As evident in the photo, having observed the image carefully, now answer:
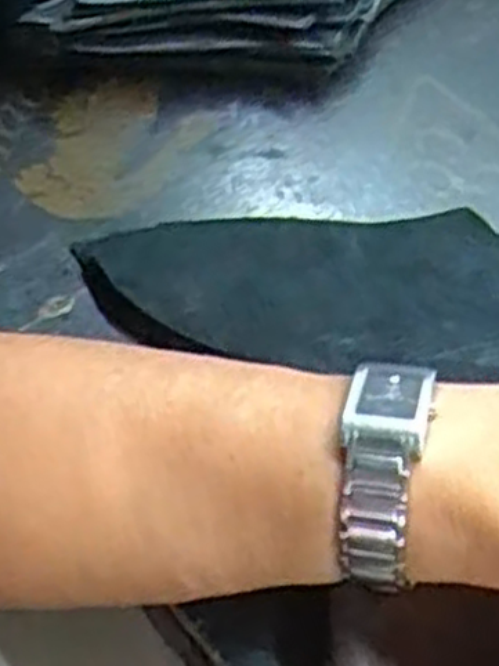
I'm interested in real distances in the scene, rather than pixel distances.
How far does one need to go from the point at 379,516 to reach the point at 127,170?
17.8 centimetres

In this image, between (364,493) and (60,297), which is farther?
(60,297)

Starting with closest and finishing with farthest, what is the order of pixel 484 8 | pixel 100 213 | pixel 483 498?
pixel 483 498 < pixel 100 213 < pixel 484 8

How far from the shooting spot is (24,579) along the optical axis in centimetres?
28.1

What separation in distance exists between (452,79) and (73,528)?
0.24m

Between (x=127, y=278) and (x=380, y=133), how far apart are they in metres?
0.11

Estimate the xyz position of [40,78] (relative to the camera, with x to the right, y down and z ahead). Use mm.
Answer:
(-79, -96, 387)

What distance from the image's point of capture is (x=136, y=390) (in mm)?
277

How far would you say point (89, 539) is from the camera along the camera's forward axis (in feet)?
0.87

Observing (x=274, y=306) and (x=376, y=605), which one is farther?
(x=274, y=306)

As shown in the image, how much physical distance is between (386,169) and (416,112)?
0.03m

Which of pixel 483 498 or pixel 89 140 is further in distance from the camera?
pixel 89 140

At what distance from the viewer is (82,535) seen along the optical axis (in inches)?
10.48

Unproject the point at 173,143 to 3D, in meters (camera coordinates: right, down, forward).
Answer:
(-0.028, -0.070, 0.382)

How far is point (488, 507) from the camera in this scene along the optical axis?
0.25 m

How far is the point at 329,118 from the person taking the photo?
39.4 cm

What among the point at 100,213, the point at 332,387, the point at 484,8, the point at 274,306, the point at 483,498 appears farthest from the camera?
the point at 484,8

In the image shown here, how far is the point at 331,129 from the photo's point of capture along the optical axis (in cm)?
39.3

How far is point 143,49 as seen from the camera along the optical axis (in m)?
0.38

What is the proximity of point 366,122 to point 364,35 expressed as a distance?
0.03 metres

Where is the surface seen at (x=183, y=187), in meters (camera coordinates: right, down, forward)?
(-0.024, -0.053, 0.373)

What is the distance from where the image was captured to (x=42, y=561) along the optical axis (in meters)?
0.27

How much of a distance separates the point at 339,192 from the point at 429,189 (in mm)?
33
